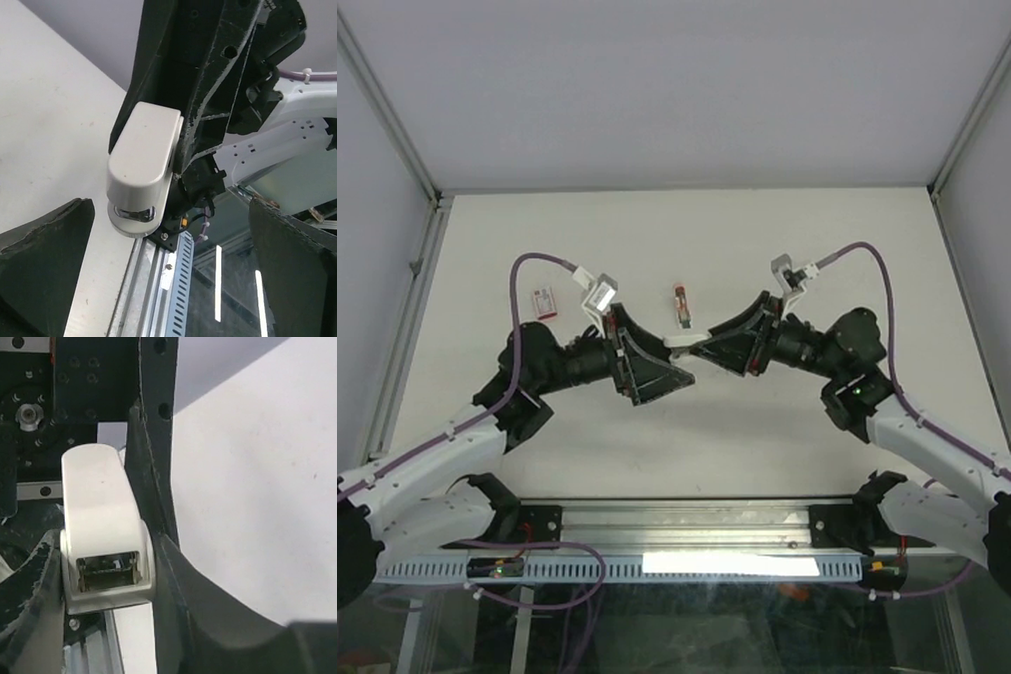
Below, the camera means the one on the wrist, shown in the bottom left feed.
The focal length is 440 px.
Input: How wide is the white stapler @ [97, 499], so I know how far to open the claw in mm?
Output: 23
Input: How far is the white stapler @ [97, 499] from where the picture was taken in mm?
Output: 134
